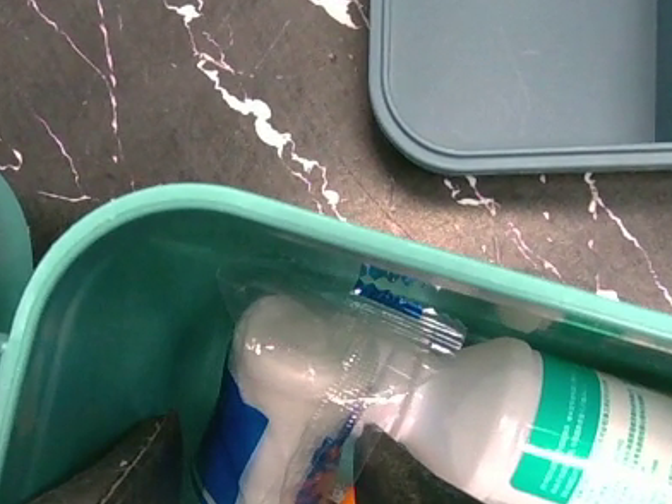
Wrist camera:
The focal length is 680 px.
After a horizontal mirror of the image, is the blue label near (237, 427) found to the right or left of the green label near (549, 474)?
Right.
In a Ken Burns effect going from the green label near (549, 474) to the blue label near (237, 427), does the view drift right or left?
Left.
